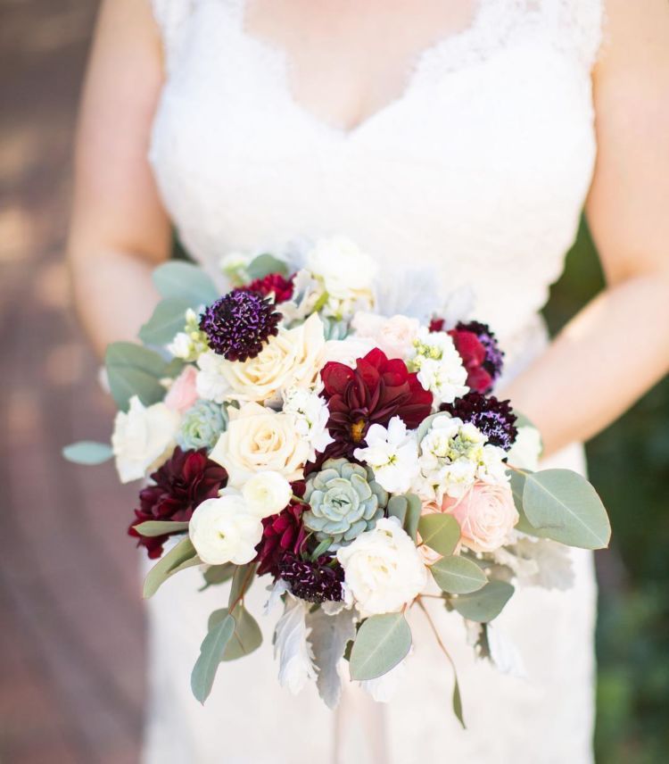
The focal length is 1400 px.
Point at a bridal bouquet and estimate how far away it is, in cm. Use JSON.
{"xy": [333, 466], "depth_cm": 97.7}
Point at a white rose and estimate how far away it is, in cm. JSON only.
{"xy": [278, 364], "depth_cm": 98.8}
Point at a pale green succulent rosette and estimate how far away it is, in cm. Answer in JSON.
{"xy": [342, 502], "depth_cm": 96.2}
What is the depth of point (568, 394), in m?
1.257
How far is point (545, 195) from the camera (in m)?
1.251
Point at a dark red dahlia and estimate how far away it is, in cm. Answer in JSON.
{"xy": [370, 399], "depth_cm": 97.3}
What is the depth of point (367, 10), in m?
1.278
